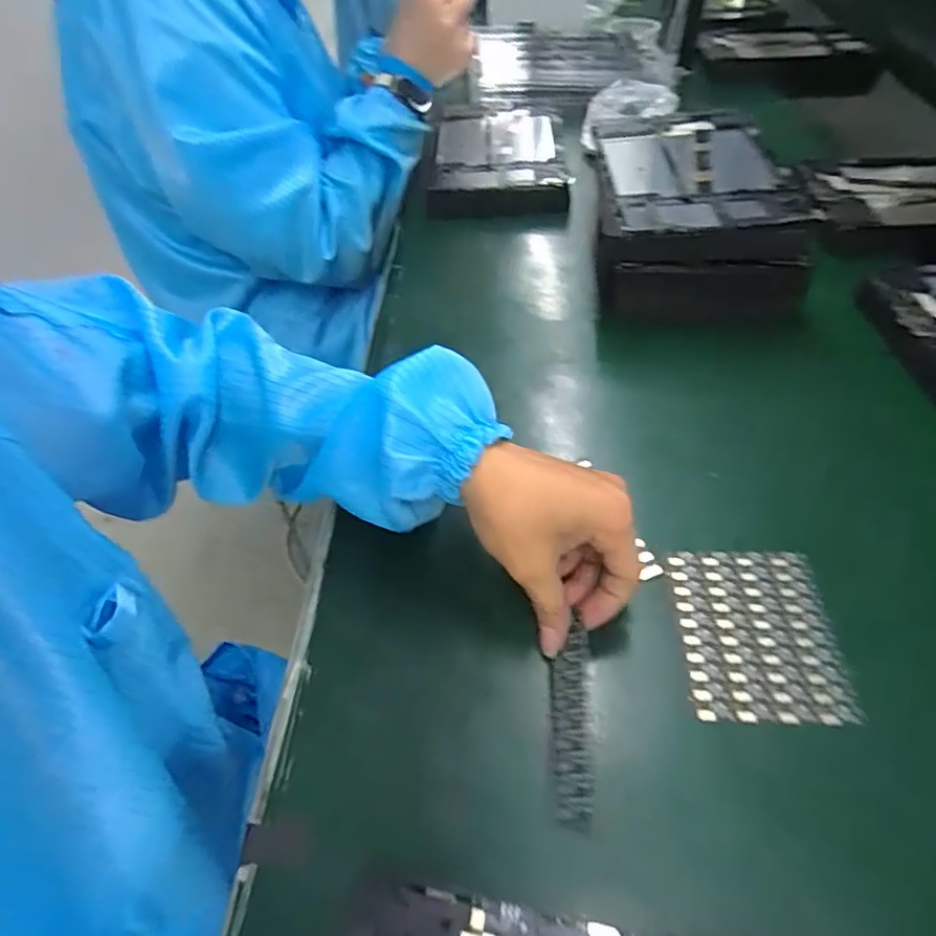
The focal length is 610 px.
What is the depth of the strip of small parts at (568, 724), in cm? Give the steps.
Opposite edges: (574, 616), (573, 828)
Actual size ≈ 10.7 cm
Apparent size = √((574 - 573)² + (828 - 616)²) = 212 px
Distance from the camera = focal length × actual size / apparent size = 610 × 10.7 / 212 = 30.8 cm
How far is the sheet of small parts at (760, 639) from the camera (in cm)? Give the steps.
Opposite edges: (664, 558), (861, 722)
Actual size ≈ 14.1 cm
Apparent size = √((861 - 664)² + (722 - 558)²) = 256 px
Distance from the camera = focal length × actual size / apparent size = 610 × 14.1 / 256 = 33.6 cm
